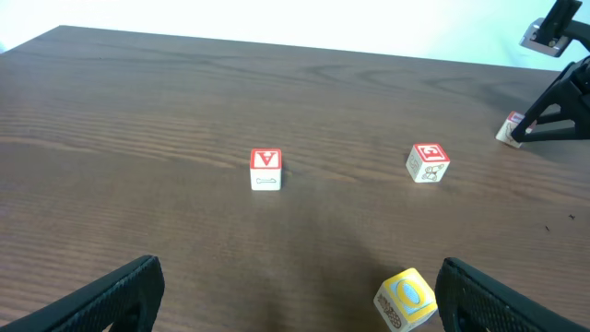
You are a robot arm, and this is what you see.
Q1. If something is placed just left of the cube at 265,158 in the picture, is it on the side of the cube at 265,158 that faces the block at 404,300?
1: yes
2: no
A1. 2

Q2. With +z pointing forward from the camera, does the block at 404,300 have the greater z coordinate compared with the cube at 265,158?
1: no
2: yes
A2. 1

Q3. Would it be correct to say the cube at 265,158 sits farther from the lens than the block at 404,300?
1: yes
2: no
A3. 1

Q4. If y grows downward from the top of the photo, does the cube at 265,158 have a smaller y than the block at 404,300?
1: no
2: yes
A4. 2

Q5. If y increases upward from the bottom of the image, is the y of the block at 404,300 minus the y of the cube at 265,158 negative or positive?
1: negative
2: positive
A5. 1

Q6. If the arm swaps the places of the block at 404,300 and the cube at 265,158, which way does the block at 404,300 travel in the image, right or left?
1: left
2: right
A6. 1

